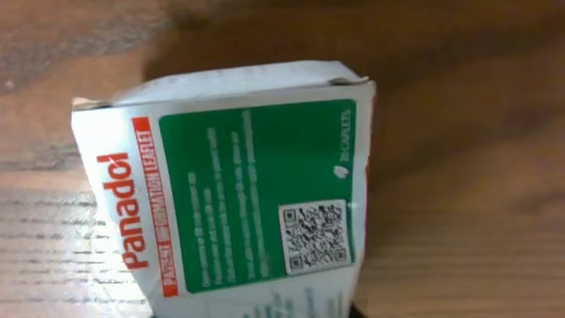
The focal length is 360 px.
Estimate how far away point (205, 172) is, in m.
0.064
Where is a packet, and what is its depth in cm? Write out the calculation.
Location: (226, 151)
Edges: (113, 228), (364, 228)
Size in the image = 364 - 113 = 251 px
True size ~ 4.8 cm
Depth = focal length * true size / size in the image = 360 * 4.8 / 251 = 6.9 cm
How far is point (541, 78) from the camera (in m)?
0.085
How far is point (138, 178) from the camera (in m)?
0.063
